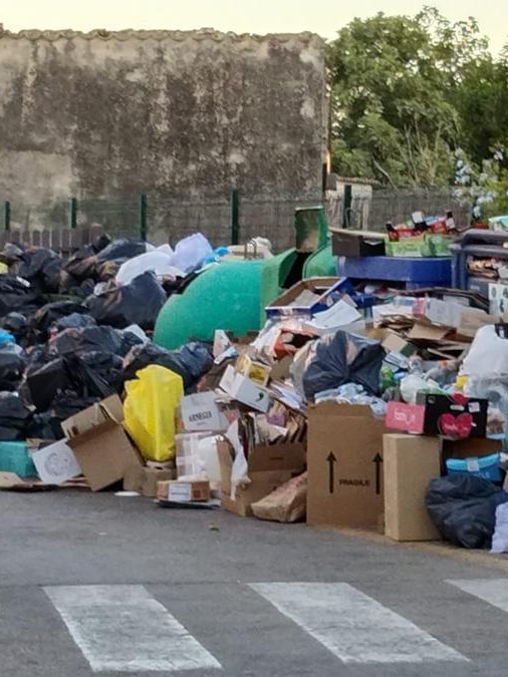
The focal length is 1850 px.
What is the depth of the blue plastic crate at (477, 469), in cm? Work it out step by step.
Edges: (445, 468), (502, 468)
Real size ≈ 35.3 cm
Size in the image = 502 - 445 = 57 px
Distance from the camera = focal length · real size / size in the image = 1850 · 35.3 / 57 = 1145.7 cm
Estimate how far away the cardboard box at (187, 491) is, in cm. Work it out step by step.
Edges: (156, 491), (211, 491)
Real size ≈ 37.7 cm
Size in the image = 211 - 156 = 55 px
Distance from the camera = focal length · real size / size in the image = 1850 · 37.7 / 55 = 1268.1 cm
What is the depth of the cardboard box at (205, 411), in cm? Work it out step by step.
Edges: (178, 419), (226, 419)
Real size ≈ 34.5 cm
Size in the image = 226 - 178 = 48 px
Distance from the camera = focal length · real size / size in the image = 1850 · 34.5 / 48 = 1329.7 cm
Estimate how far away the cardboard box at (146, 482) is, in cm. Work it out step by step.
Edges: (124, 477), (175, 477)
Real size ≈ 37.1 cm
Size in the image = 175 - 124 = 51 px
Distance from the camera = focal length · real size / size in the image = 1850 · 37.1 / 51 = 1345.8 cm
